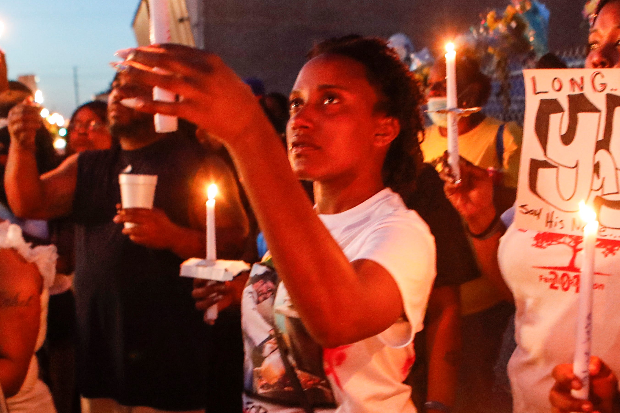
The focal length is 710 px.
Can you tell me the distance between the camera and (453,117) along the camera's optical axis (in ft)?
7.42

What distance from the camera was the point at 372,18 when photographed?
1874 cm

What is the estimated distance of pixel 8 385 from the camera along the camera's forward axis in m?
2.42

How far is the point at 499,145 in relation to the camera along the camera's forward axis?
3692 mm

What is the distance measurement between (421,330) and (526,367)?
0.36 m

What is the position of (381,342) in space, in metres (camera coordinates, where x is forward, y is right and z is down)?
(1.79, 0.18, 0.35)

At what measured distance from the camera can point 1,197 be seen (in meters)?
2.78

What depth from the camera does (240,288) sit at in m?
2.64

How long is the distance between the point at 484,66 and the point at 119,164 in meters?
2.77

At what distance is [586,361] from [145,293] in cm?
236

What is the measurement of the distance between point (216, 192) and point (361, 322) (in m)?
1.94

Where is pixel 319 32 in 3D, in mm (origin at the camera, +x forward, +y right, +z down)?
(18049, 241, -4229)

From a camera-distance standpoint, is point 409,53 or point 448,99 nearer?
point 448,99

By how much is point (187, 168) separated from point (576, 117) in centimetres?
195

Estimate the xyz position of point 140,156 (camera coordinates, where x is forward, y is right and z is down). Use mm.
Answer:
(3524, -824, -239)

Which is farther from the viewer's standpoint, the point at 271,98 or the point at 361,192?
the point at 271,98

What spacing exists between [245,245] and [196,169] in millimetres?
513

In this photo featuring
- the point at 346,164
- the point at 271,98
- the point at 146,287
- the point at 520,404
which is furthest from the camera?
the point at 271,98

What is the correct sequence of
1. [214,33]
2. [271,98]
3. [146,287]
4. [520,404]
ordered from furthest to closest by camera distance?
1. [214,33]
2. [271,98]
3. [146,287]
4. [520,404]

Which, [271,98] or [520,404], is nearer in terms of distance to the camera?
[520,404]

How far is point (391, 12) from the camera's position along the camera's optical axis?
18.9 metres

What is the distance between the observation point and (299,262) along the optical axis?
1.31 m

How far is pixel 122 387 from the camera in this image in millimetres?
3231
